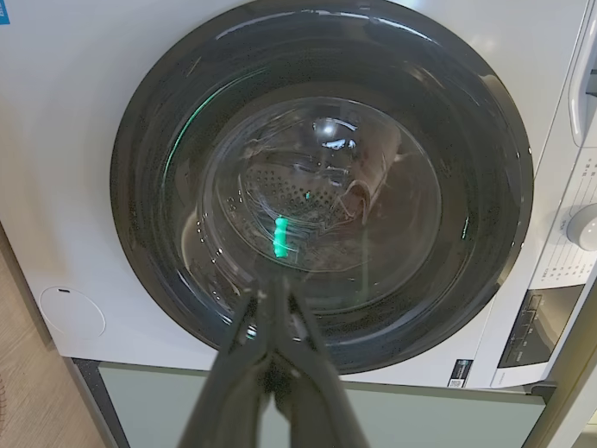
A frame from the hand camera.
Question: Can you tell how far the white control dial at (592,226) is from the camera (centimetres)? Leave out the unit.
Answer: 50.5

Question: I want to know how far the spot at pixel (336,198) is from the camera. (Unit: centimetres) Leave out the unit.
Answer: 52.5

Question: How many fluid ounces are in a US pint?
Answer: There are 16 US fluid ounces in a US pint.

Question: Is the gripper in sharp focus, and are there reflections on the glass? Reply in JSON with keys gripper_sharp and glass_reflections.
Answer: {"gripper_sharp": false, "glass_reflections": true}

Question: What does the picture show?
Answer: A dark, blurry gripper points at the round, dark-rimmed glass door of a white front-loading machine that appears turned on its side in the view.

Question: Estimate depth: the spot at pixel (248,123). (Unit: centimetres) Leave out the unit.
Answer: 47.2

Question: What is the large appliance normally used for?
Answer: Washing clothes

